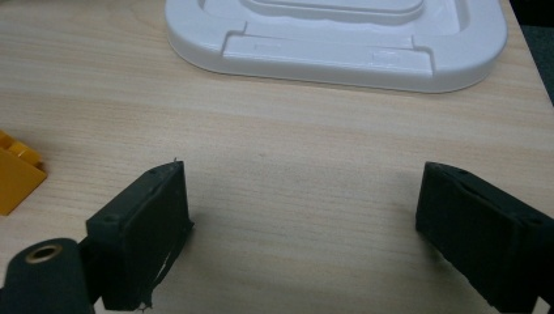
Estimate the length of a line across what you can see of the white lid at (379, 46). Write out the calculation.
Actual size: about 15.0 cm
Edge pixels: (173, 46), (503, 46)
Apparent size = 503 - 173 = 330 px
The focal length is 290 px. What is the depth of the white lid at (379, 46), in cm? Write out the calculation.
Distance = focal length * actual size / apparent size = 290 * 15.0 / 330 = 13.2 cm
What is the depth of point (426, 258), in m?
0.09
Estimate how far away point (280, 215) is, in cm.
10.1
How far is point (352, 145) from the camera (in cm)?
11.5
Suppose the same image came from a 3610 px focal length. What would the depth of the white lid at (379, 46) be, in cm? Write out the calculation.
Distance = focal length * actual size / apparent size = 3610 * 15.0 / 330 = 164.1 cm
